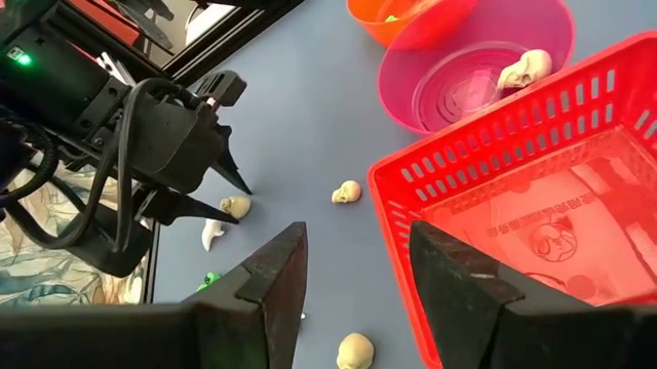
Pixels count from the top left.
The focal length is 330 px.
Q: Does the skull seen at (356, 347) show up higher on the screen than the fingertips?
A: no
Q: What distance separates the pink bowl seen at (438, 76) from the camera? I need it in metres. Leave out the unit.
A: 0.271
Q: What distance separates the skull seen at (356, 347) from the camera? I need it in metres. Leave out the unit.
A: 0.204
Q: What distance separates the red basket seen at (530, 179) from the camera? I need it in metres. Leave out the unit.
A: 0.204
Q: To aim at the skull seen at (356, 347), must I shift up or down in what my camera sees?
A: down
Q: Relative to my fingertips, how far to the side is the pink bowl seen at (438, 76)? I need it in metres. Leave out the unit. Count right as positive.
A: 0.081
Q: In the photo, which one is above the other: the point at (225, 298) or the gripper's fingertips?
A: the gripper's fingertips
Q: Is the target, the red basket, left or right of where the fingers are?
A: right
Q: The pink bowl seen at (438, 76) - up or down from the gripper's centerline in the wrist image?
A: up
